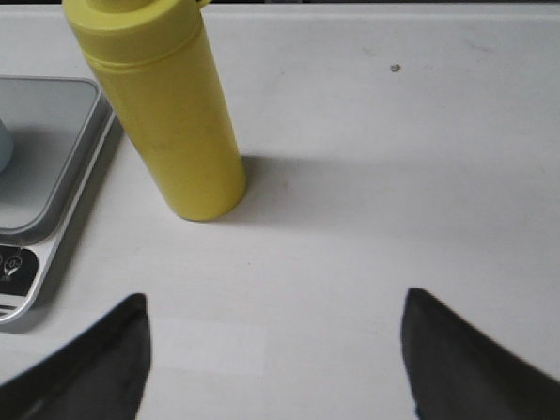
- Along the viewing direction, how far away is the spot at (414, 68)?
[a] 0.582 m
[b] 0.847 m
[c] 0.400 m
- c
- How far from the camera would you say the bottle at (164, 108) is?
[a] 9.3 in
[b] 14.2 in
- a
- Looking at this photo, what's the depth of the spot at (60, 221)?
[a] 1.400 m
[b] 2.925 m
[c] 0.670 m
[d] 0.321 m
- d
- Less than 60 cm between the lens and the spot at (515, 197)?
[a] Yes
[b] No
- a
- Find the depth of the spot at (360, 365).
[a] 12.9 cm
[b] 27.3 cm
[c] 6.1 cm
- b
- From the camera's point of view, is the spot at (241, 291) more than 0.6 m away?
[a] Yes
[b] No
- b
